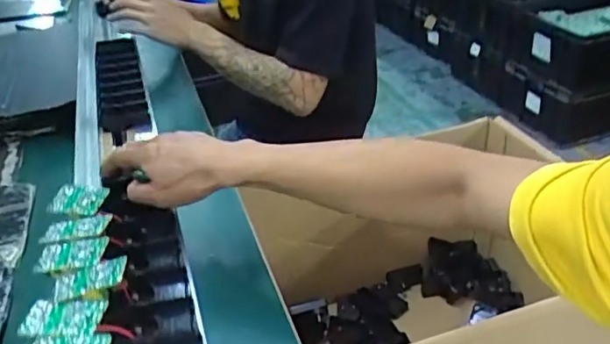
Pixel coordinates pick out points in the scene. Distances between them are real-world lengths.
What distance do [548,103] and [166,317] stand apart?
213.4 cm

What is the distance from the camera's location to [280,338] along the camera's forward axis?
1.868ft

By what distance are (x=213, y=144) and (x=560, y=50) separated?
80.71 inches

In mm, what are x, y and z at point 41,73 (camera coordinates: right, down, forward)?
(-566, -212, 1222)

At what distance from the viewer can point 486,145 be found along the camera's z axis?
3.211 feet

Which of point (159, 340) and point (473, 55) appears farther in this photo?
point (473, 55)

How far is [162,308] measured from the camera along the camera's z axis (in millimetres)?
492

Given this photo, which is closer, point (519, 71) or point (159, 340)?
point (159, 340)

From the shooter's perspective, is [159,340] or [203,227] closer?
[159,340]

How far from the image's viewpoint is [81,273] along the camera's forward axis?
497mm

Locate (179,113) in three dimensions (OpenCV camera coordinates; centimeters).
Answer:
(-25.8, -11.9, 116.4)

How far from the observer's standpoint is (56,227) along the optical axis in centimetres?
57.0

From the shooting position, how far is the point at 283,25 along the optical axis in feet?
3.258

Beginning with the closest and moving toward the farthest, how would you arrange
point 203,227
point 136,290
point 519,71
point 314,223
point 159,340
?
point 159,340 → point 136,290 → point 203,227 → point 314,223 → point 519,71

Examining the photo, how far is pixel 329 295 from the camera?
1070 mm

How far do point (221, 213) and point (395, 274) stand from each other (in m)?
0.522

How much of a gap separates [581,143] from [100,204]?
212.9 cm

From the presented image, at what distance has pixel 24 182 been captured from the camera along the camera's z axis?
79.9 cm

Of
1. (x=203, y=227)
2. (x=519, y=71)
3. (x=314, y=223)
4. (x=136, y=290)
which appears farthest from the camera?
(x=519, y=71)

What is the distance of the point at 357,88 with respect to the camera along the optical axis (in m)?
1.140

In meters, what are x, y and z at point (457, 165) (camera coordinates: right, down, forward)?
(0.137, -0.006, 0.511)

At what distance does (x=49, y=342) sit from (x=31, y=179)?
0.437 meters

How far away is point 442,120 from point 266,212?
78.02 inches
